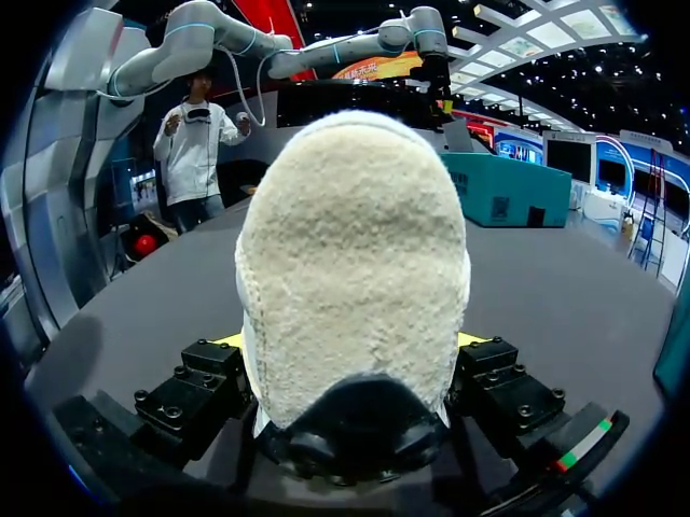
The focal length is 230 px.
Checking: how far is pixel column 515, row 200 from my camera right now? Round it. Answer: 36 centimetres
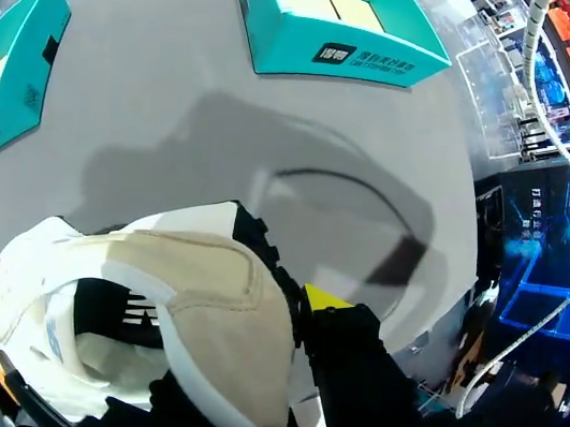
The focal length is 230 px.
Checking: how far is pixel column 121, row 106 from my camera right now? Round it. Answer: 25 centimetres
